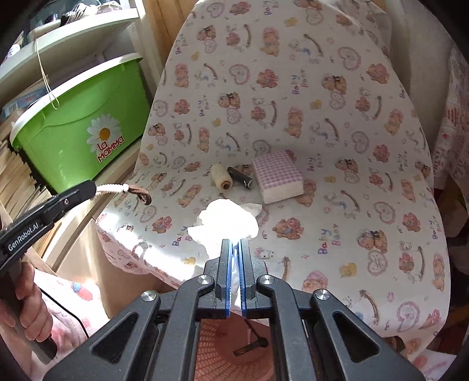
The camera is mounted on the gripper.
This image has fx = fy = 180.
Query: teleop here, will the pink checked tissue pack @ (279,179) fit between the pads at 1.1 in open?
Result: No.
